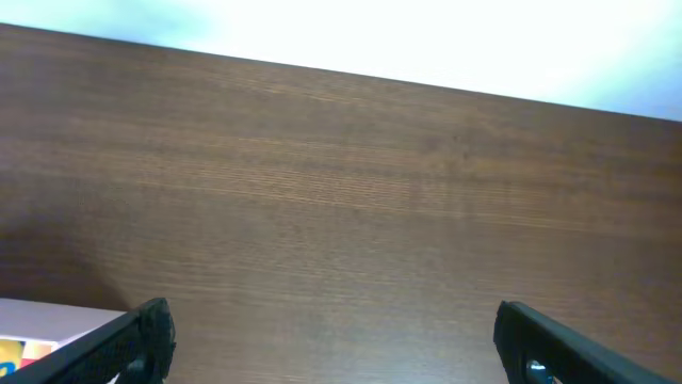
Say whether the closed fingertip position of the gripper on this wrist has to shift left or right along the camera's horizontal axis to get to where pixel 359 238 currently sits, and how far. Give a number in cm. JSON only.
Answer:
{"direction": "right", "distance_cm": 2.2}

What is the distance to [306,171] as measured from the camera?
35.8 centimetres

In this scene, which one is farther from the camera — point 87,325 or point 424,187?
point 424,187

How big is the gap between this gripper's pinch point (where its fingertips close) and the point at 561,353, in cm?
5.2

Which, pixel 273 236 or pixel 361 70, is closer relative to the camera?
pixel 273 236

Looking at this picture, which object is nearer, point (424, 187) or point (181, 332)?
point (181, 332)

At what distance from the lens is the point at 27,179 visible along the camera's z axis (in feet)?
1.065

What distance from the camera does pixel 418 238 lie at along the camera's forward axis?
1.176ft

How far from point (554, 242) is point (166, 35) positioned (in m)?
0.462

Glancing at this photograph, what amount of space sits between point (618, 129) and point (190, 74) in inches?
19.56

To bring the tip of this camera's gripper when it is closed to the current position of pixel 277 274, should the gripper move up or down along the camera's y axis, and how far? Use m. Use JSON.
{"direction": "down", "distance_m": 0.047}

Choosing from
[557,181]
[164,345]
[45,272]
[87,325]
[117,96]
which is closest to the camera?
[164,345]

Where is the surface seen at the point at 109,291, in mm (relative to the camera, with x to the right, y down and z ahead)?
(-211, 93, 316)

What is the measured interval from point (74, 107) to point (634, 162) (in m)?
0.620

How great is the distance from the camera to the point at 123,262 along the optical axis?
0.322 meters

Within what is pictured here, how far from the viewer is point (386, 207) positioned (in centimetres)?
36.1

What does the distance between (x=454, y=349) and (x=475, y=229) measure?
0.403ft

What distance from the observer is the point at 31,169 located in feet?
1.072

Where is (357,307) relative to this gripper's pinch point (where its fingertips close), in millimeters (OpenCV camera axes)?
(19, 80, 244)

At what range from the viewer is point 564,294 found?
0.366 metres

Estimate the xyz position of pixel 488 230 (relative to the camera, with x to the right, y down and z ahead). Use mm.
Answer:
(161, 43, 369)

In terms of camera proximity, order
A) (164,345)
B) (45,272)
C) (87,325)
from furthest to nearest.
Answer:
(45,272) → (87,325) → (164,345)

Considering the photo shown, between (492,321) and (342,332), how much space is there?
0.155m

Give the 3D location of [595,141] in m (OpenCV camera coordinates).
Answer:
(0.304, -0.058, 0.404)

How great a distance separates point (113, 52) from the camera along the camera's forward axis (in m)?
0.357

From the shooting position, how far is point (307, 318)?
33.2cm

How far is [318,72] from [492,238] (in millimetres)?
261
